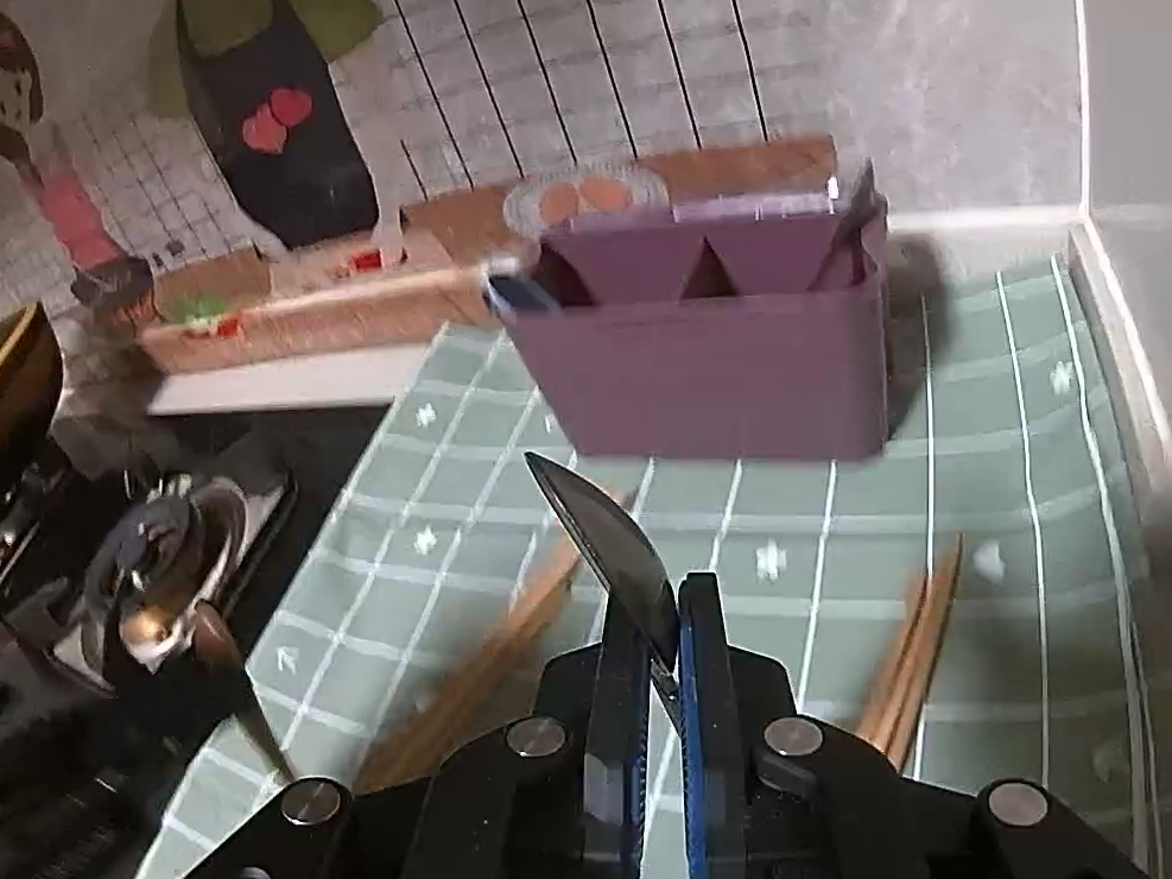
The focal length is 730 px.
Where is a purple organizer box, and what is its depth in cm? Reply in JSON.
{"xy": [717, 339], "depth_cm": 32.6}
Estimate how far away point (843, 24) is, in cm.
34.4
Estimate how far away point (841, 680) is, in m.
0.28
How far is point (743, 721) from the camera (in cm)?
8.4
